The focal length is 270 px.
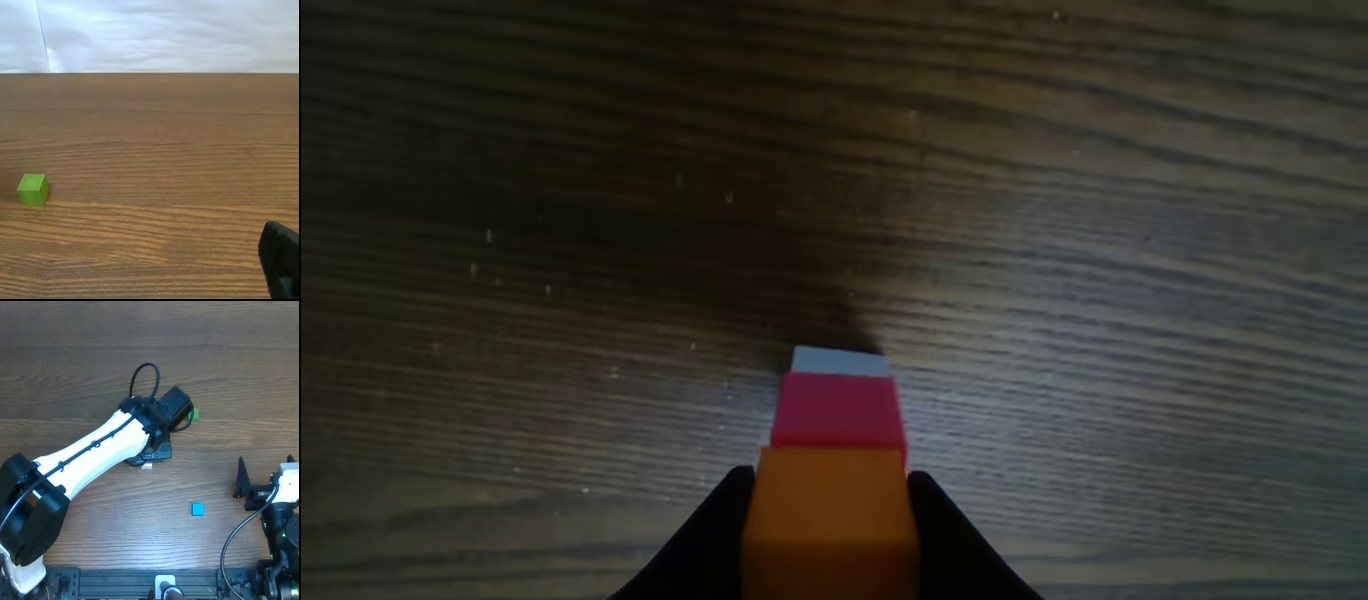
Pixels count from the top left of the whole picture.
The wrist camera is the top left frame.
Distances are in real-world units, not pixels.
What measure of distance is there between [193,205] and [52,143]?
0.234 meters

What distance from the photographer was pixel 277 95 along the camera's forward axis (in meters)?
0.549

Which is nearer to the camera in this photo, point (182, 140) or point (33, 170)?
point (33, 170)

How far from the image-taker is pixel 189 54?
24.07 inches

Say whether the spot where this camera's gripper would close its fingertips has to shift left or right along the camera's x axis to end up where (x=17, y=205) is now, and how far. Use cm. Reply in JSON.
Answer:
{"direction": "left", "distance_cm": 15.0}

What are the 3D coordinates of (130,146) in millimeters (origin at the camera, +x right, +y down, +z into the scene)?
(-29, -4, 412)

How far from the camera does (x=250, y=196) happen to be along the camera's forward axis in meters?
0.336

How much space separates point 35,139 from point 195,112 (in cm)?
27.6

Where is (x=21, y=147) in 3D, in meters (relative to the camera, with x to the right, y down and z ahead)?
(-0.197, -0.003, 0.403)

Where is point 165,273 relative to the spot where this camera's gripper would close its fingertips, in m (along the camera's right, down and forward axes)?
(0.023, 0.084, 0.156)

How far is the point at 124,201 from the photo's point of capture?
12.73 inches

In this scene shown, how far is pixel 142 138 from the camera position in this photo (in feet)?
1.406

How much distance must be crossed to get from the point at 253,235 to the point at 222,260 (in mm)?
48

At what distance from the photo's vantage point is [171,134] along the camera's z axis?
1.438ft

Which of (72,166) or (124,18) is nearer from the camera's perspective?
(72,166)

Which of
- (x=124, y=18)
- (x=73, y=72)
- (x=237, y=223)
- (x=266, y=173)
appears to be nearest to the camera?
(x=237, y=223)

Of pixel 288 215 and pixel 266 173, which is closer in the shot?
pixel 288 215

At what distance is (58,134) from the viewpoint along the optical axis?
43.4 centimetres

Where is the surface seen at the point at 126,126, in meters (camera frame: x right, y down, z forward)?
(-0.039, -0.038, 0.453)

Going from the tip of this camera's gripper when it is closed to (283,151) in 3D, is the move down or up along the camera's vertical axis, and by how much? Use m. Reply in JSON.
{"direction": "up", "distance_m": 0.028}

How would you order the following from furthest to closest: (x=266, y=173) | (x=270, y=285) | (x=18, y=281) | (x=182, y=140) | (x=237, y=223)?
1. (x=182, y=140)
2. (x=266, y=173)
3. (x=237, y=223)
4. (x=18, y=281)
5. (x=270, y=285)

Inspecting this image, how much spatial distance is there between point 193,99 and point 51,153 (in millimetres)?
286

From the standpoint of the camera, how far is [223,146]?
0.417m

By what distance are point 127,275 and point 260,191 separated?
0.193 metres

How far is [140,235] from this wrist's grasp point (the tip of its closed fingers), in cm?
19.7

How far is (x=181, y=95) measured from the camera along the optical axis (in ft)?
1.788

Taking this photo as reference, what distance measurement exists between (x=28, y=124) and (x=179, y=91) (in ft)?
0.983
